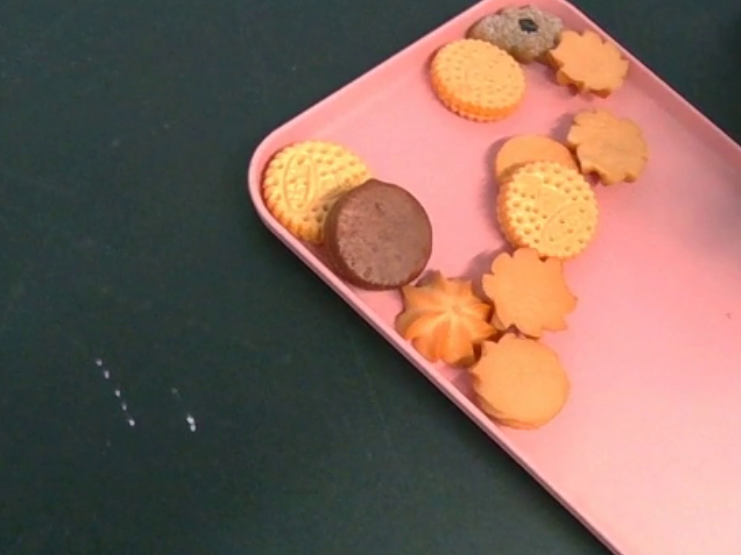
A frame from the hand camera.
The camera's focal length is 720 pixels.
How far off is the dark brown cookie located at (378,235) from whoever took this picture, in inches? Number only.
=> 11.2
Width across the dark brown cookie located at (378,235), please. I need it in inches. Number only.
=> 1.7
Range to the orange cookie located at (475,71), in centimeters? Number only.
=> 35.2
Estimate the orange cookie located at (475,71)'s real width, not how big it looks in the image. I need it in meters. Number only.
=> 0.048
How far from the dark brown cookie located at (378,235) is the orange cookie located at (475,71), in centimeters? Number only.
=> 11.9
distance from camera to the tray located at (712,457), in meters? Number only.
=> 0.313
